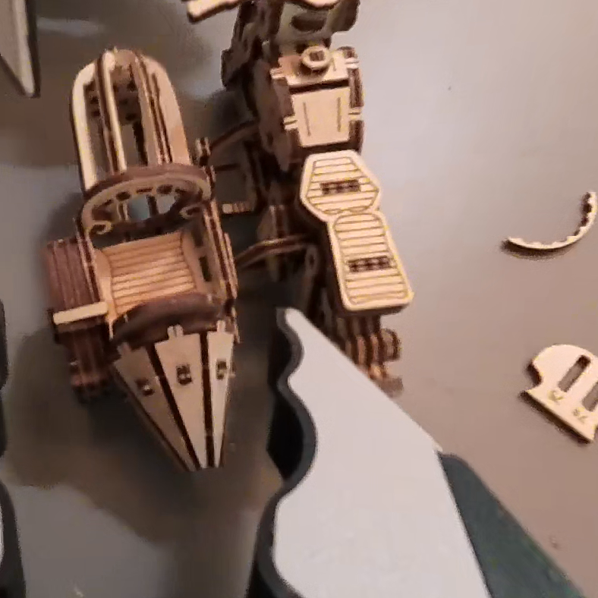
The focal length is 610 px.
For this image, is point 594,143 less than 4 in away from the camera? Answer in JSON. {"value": false}
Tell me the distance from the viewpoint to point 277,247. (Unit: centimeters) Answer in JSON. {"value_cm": 16.2}
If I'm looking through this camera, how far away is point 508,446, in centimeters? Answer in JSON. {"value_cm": 18.4}
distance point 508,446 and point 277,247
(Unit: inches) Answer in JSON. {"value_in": 3.3}
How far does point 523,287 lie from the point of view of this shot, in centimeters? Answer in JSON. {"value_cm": 20.7}
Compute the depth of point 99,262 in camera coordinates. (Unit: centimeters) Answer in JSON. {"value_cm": 14.0}
